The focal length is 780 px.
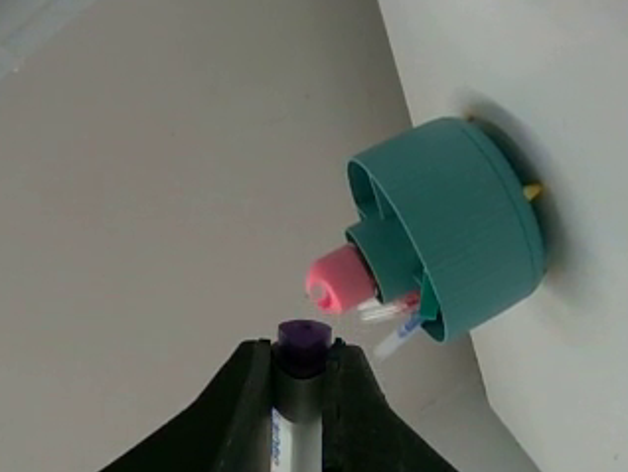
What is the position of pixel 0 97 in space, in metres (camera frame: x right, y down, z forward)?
(-0.271, -0.120, 0.681)

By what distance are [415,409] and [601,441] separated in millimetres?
455

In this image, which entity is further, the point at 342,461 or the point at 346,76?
the point at 346,76

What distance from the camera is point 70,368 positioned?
0.838 meters

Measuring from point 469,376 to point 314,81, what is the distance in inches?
19.19

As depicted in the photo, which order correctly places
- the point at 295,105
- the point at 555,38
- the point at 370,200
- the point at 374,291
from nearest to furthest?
the point at 555,38
the point at 374,291
the point at 370,200
the point at 295,105

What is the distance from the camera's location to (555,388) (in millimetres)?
667

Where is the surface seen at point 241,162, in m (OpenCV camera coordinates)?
(-0.072, -0.073, 0.792)

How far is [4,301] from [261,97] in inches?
12.81

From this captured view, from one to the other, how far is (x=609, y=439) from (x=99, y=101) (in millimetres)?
524

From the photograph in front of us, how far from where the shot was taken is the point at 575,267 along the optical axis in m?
0.505

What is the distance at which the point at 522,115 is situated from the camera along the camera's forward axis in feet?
1.569

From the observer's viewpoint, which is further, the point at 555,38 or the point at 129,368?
the point at 129,368

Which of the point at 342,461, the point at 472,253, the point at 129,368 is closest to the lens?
the point at 342,461

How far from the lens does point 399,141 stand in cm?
53.6

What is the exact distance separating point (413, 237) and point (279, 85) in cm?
33.3

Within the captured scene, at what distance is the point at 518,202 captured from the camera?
49.4 centimetres

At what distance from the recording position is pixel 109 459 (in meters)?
0.918

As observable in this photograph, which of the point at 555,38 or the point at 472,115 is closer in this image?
the point at 555,38

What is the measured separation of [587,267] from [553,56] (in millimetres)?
147

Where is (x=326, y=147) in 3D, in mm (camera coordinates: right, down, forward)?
(14, -92, 815)

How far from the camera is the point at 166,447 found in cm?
9.3

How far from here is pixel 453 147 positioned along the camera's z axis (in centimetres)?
51.6
